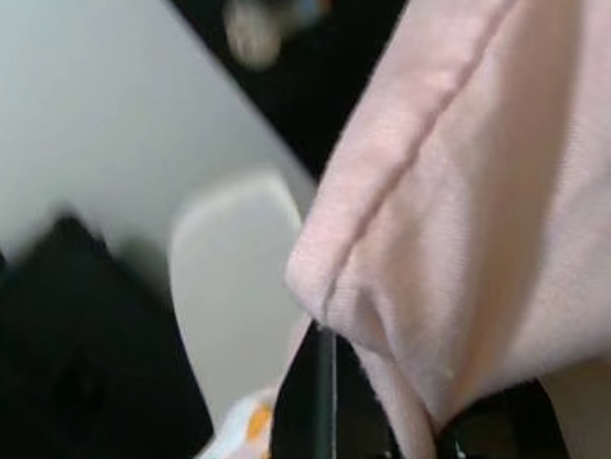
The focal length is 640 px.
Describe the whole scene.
A close-up view shows pale pink fabric with a stitched seam filling much of the right side, next to dark gripper parts at the bottom. Behind it, out of focus, are a white object with rounded corners, a pale grey surface and some black areas. A bit of white material with orange patches shows near the bottom.
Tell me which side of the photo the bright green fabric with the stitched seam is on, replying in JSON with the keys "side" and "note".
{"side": "right", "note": "The fabric with the stitched seam is pale pink, not bright green."}
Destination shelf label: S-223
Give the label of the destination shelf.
S-223
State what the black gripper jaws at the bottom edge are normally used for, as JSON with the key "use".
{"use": "grasping and holding objects"}
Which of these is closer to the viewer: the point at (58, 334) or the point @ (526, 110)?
the point @ (526, 110)
